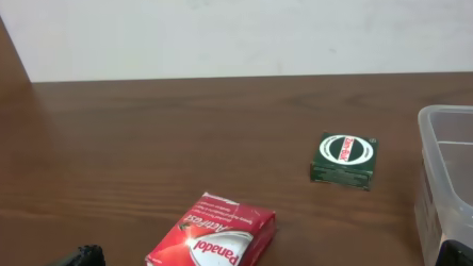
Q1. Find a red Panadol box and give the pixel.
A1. (x=212, y=254)

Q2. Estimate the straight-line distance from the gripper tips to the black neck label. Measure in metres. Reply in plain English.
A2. I can't find the black neck label in this picture.

